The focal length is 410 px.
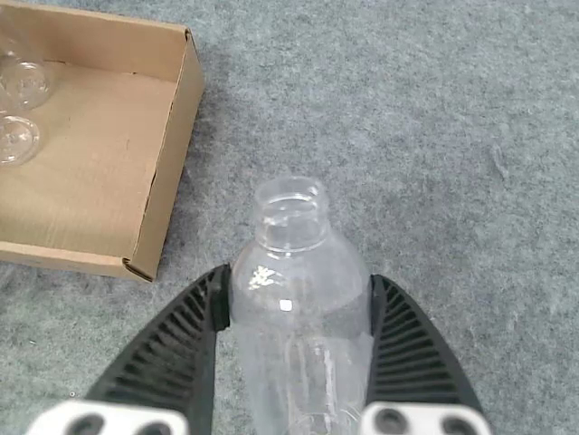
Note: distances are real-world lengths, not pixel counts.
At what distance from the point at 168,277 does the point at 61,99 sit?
0.528ft

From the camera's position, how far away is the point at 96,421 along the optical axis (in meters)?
0.071

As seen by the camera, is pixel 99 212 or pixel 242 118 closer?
pixel 99 212

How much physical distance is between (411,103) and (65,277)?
0.275 meters

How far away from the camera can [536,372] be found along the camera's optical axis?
256 millimetres

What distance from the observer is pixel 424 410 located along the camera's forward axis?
0.246ft

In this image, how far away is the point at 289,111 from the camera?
312mm

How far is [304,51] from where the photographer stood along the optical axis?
333 millimetres

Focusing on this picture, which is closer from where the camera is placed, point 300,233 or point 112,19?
point 300,233

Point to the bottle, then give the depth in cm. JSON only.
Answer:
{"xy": [298, 308], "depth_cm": 12.5}

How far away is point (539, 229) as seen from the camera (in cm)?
29.0

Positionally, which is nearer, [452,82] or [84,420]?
[84,420]

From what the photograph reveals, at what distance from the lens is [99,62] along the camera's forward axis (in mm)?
293

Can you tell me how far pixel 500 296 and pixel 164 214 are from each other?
0.227 m

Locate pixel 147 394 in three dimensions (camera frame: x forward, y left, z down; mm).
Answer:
(83, 30, 36)

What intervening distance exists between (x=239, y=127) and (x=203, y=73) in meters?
0.047

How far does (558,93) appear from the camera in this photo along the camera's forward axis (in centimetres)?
33.2

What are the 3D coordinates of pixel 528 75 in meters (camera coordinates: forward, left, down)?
(0.337, -0.189, -0.117)
